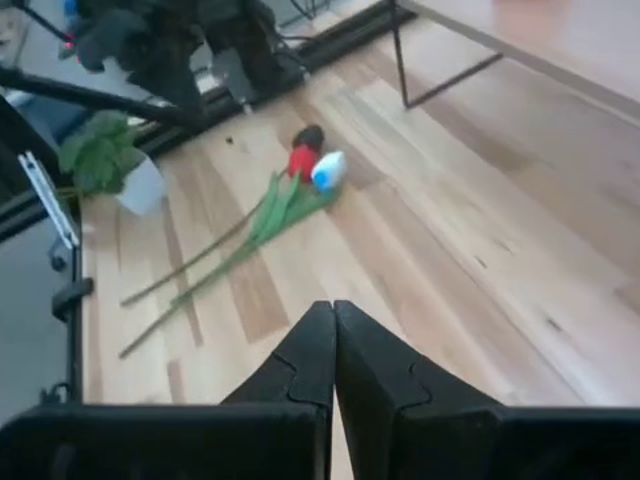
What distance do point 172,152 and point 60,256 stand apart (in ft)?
5.513

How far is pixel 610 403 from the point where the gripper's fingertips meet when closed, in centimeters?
29.4

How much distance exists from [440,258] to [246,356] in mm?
208

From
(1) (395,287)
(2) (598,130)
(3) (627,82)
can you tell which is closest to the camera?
(3) (627,82)

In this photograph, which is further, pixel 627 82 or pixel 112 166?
pixel 112 166

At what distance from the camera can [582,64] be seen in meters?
0.308

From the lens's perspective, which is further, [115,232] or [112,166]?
[115,232]

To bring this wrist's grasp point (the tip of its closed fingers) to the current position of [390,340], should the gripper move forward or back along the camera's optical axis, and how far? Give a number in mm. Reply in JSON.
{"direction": "back", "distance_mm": 27}

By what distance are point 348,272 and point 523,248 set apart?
16.0 centimetres

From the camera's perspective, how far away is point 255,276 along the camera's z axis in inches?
18.52

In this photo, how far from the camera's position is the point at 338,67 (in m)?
0.692

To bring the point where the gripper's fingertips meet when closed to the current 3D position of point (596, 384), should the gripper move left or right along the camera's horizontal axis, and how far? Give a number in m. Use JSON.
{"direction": "right", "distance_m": 0.192}

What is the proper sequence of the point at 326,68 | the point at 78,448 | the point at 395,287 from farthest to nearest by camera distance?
1. the point at 326,68
2. the point at 395,287
3. the point at 78,448

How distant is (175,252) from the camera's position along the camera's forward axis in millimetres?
533

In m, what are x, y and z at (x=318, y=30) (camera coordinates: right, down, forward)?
(-0.005, -0.374, 0.772)

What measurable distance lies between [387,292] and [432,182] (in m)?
0.146

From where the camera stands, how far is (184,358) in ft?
1.410

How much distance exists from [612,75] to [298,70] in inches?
18.73

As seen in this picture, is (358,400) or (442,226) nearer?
(358,400)

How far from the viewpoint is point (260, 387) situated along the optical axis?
6.3cm

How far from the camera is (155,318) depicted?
47.4 cm

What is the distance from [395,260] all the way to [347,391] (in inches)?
13.87

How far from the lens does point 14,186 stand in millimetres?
1479

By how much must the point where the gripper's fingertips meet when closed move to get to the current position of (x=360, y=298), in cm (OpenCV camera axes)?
(3.5, 3.6, 30.7)

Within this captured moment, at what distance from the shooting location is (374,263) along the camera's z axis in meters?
0.438

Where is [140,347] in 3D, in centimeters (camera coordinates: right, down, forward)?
(-19.4, 11.6, 45.5)

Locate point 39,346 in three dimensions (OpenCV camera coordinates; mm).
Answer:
(-1171, 442, 1715)
